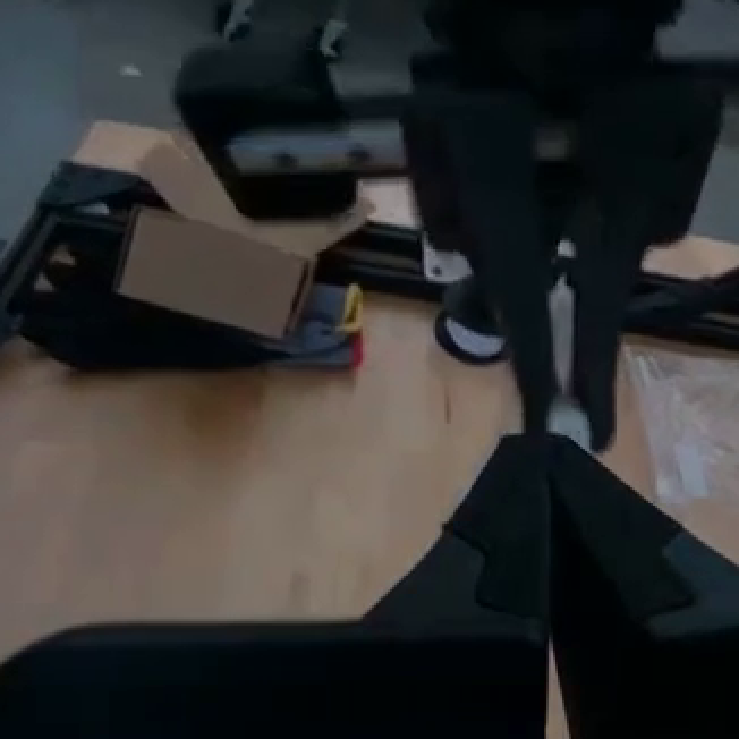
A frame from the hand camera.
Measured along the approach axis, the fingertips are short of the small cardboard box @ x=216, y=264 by 323 mm.
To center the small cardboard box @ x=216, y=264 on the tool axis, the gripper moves 165 mm left and 51 mm down.
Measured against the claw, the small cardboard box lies left.
